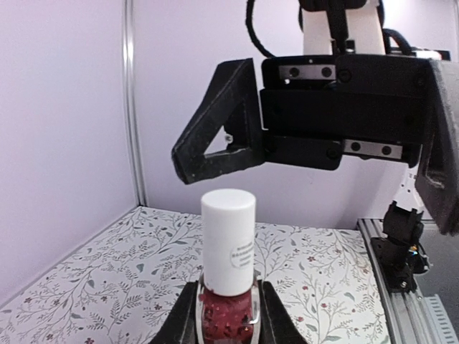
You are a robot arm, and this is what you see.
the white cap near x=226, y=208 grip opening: 14 mm.
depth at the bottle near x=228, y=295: 67 mm.
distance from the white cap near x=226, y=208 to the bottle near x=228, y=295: 28 mm.
